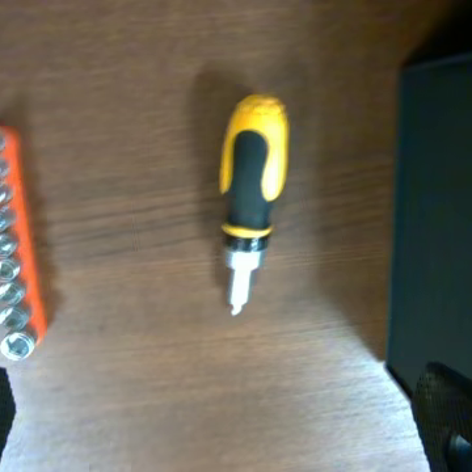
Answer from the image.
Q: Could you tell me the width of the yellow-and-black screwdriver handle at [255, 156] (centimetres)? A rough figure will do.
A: 3 centimetres.
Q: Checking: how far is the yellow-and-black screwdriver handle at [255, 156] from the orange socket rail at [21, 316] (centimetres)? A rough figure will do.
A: 15 centimetres.
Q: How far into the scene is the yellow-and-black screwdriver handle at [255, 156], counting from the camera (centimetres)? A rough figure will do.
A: 20 centimetres.
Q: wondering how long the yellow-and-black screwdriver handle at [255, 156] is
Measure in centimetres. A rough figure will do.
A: 7 centimetres.
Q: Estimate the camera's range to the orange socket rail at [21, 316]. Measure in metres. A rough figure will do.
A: 0.22 metres.
